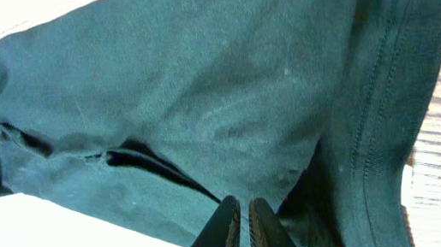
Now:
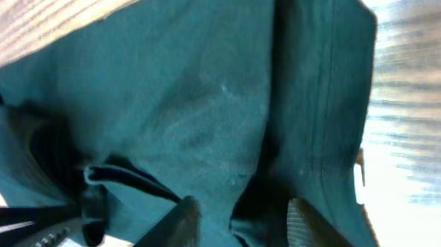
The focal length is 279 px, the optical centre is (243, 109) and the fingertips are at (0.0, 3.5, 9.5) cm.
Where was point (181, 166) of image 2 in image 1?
[215, 156]
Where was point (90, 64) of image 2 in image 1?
[111, 39]
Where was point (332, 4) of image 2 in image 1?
out of view
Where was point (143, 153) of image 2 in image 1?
[167, 139]
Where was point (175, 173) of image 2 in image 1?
[206, 164]
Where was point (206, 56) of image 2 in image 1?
[260, 35]
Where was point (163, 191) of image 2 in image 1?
[189, 183]
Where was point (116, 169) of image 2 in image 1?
[135, 155]
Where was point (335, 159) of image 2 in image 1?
[382, 157]
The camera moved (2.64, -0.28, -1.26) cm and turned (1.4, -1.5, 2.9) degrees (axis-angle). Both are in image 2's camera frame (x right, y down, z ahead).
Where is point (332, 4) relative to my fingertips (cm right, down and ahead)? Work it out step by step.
Same point in image 1: out of view, so can't triangulate
Depth ≈ 12.7 cm
Right of the camera = (x - centre x) * depth / focal length = (332 - 243) * 12.7 / 279 = 4.1 cm
Down from the camera = (y - centre y) * depth / focal length = (4 - 109) * 12.7 / 279 = -4.8 cm
From the fingertips = (right, down, depth) - fingertips = (4.1, -4.8, 12.7) - (0.0, 3.5, 9.5) = (4.1, -8.3, 3.2) cm
Between the fingers? no
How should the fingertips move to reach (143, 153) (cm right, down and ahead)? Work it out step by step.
Same point in image 1: (167, 139)
Lens distortion: small
With the camera's turn undone = (167, 139) rotated by (-1.4, 1.5, -2.9) degrees = (176, 149)
Parallax in x = 176 - 143 = 33 px
Pixels from centre = 176 - 243 = -67 px
Depth = (focal length * move right - pixels from centre * move ahead) / parallax = (279 * 2.64 - (-67) * (-1.26)) / 33 = (736.56 - 84.42) / 33 = 652.14 / 33 = 19.8 cm
Right of the camera = (x - centre x) * depth / focal length = (143 - 243) * 19.8 / 279 = -7.1 cm
Down from the camera = (y - centre y) * depth / focal length = (153 - 109) * 19.8 / 279 = 3.1 cm
From the fingertips = (right, down, depth) - fingertips = (-7.1, 3.1, 19.8) - (0.0, 3.5, 9.5) = (-7.1, -0.4, 10.3) cm
Between the fingers? no
